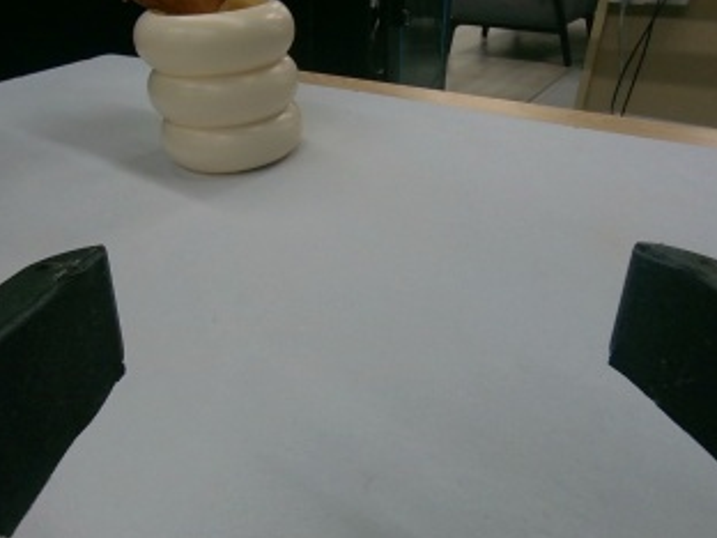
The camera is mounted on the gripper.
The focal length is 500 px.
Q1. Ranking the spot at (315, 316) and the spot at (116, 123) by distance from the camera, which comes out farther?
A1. Between the spot at (315, 316) and the spot at (116, 123), the more distant from the lens is the spot at (116, 123).

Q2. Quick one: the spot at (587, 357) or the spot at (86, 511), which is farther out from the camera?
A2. Ranking the spot at (86, 511) and the spot at (587, 357) by depth, the farther comes out as the spot at (587, 357).

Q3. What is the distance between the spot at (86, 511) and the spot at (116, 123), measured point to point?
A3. The segment joining the spot at (86, 511) and the spot at (116, 123) has a length of 15 inches.

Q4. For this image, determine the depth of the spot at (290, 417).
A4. Along the camera's viewing axis, the spot at (290, 417) is 7 inches out.

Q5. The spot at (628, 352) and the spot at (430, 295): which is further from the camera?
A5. Seen from the camera, of the spot at (628, 352) and the spot at (430, 295) the further one is the spot at (430, 295).

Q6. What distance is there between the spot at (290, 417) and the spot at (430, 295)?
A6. The distance from the spot at (290, 417) to the spot at (430, 295) is 4 inches.

